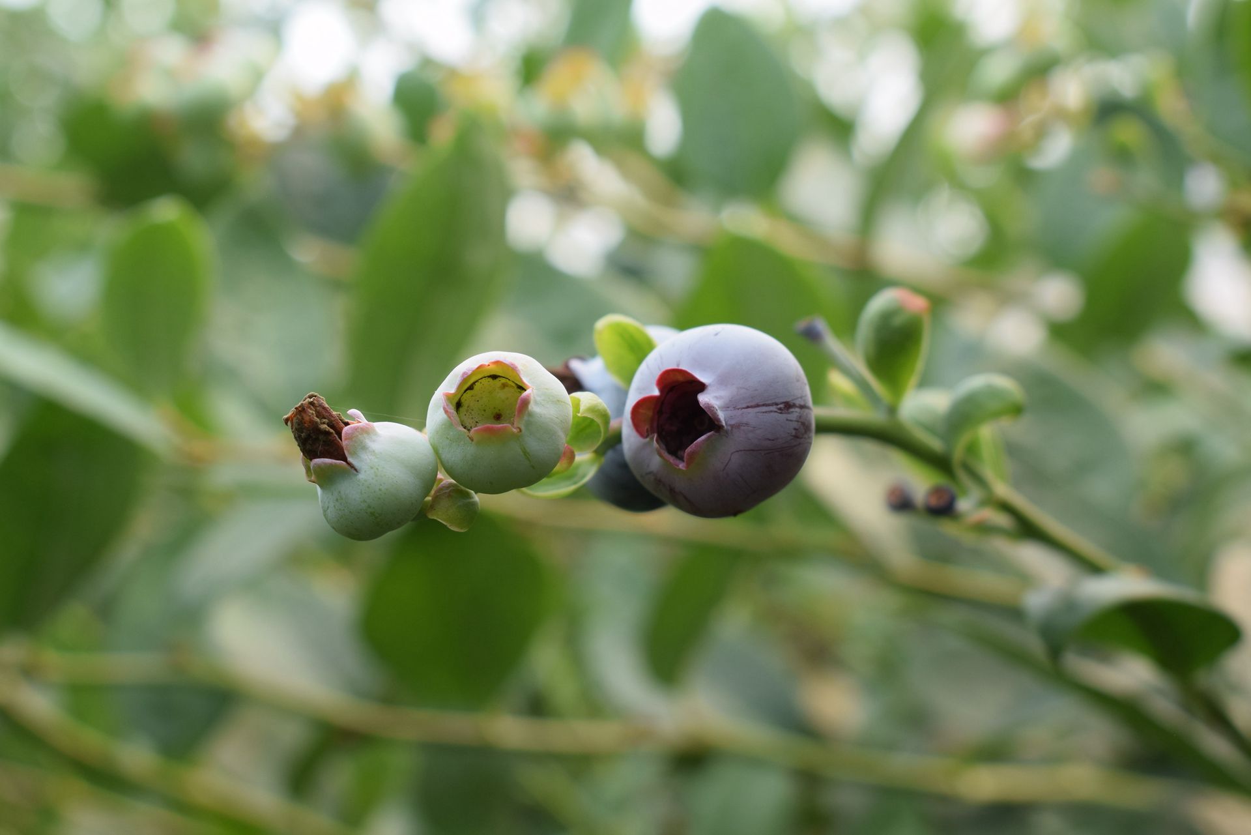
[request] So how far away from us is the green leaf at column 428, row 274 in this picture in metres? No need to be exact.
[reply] 0.18 m.
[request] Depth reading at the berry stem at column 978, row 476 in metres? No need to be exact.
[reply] 0.13 m.
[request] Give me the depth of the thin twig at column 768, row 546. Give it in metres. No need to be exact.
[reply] 0.20 m.
